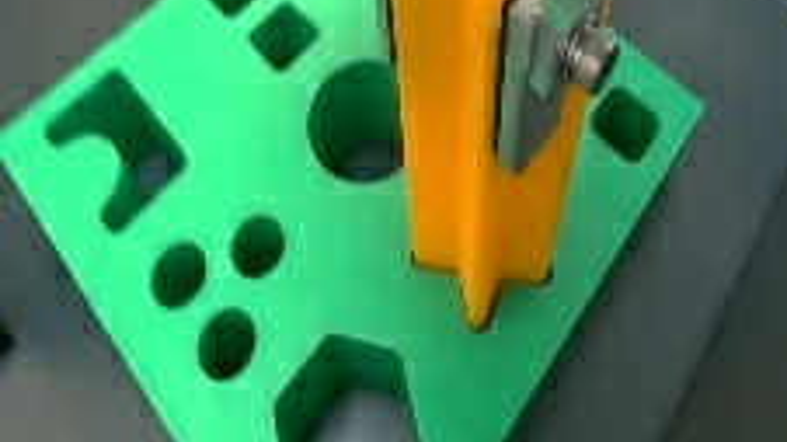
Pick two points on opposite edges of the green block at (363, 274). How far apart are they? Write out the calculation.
Real span ≈ 23.7 cm
Opposite edges: (65, 83), (534, 384)
Apparent span = √((534 − 65)² + (384 − 83)²) = 557 px
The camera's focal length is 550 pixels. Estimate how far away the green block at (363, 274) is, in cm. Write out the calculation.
Distance = focal length × real span / apparent span = 550 × 23.7 / 557 = 23.4 cm
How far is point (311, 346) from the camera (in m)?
0.206
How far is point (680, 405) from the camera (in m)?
0.249
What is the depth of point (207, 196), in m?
0.231
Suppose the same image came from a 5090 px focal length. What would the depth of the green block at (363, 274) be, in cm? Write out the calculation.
Distance = focal length × real span / apparent span = 5090 × 23.7 / 557 = 216.6 cm
